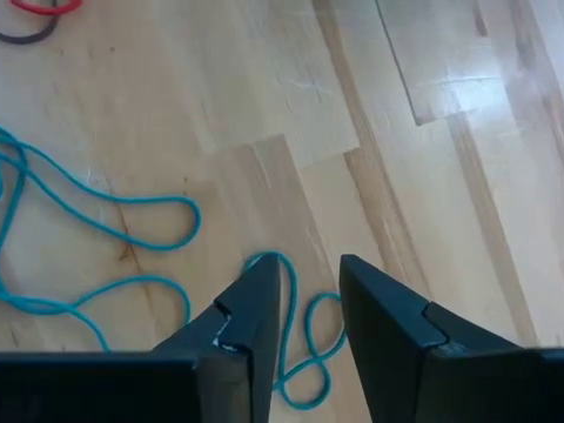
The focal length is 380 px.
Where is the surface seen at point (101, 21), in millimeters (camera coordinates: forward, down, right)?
(171, -86, -82)

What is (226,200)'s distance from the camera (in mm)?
187

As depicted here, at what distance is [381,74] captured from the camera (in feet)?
0.747

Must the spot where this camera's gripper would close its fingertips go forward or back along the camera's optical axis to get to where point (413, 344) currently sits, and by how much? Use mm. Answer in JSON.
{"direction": "back", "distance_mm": 46}

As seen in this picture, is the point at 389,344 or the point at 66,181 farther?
the point at 66,181

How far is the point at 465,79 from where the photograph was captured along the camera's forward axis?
25.4cm

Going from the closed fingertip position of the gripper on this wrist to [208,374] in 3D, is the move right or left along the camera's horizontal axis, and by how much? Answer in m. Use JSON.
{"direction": "left", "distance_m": 0.017}

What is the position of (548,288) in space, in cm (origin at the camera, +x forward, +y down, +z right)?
(27.0, 5.5, 19.0)

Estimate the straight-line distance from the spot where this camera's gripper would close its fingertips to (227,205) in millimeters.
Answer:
89

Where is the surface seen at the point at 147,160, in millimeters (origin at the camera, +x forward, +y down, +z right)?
(174, -23, -62)

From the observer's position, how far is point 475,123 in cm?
25.4

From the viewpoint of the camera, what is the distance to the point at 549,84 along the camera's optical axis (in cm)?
28.7

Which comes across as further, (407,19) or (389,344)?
(407,19)

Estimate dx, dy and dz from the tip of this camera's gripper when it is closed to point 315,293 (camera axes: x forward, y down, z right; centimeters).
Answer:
(9.2, 2.5, 0.7)

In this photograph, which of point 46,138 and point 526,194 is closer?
point 46,138

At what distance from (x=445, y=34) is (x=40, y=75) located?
23.7 cm

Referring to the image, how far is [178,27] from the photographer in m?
0.184

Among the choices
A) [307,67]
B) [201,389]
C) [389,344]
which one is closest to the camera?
[201,389]

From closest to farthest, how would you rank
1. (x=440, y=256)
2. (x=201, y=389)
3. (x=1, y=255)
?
1. (x=201, y=389)
2. (x=1, y=255)
3. (x=440, y=256)

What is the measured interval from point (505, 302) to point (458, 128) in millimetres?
120

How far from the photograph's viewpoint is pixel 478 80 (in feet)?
0.848

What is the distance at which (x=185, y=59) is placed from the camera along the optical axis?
0.184 meters

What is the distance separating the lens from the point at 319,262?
8.01 inches

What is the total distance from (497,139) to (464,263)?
91 mm

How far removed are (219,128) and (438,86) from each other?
14.9 centimetres

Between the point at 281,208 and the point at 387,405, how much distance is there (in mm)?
130

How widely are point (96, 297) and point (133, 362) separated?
146 millimetres
